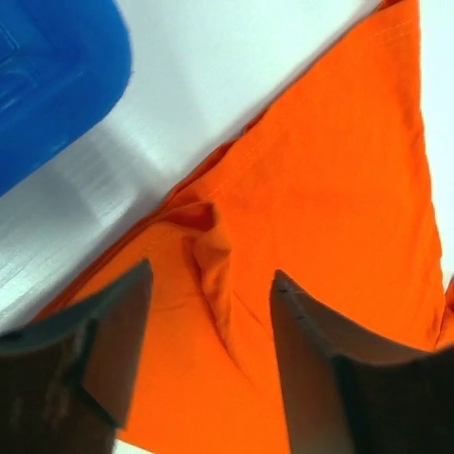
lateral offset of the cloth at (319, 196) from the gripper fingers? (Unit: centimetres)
Estimate: 7 centimetres to the right.
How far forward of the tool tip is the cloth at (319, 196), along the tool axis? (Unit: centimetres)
I'd say 9 centimetres.
